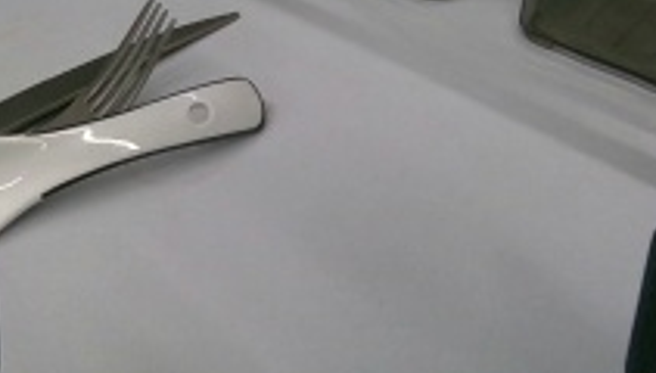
> Looking at this photo, would you say the surface at 129,256 is nearer to the camera than the surface at 188,54? Answer yes or no.
Yes
> Which is nearer to us in this shot, the surface at 110,278 or the surface at 483,101?
The surface at 110,278
> For this image, determine the depth of the surface at 449,225.
About 0.174 meters
